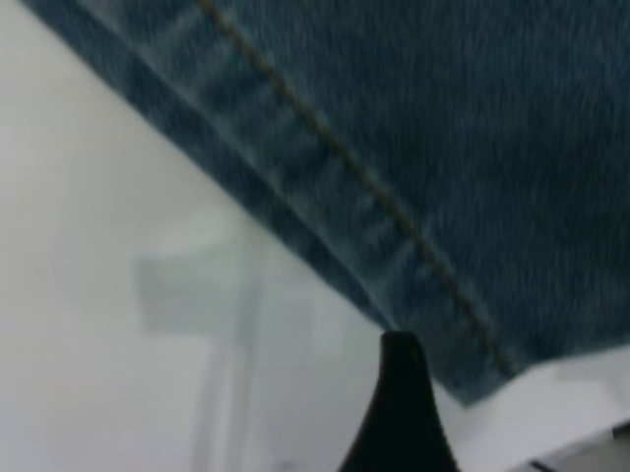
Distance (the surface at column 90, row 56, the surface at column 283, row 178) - 4.7 cm
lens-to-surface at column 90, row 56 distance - 12.6 cm
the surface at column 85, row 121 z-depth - 13.3 cm
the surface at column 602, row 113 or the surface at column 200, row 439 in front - the surface at column 602, row 113
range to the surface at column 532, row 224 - 14.4 cm
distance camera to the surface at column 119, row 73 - 12.8 cm
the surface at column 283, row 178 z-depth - 13.7 cm
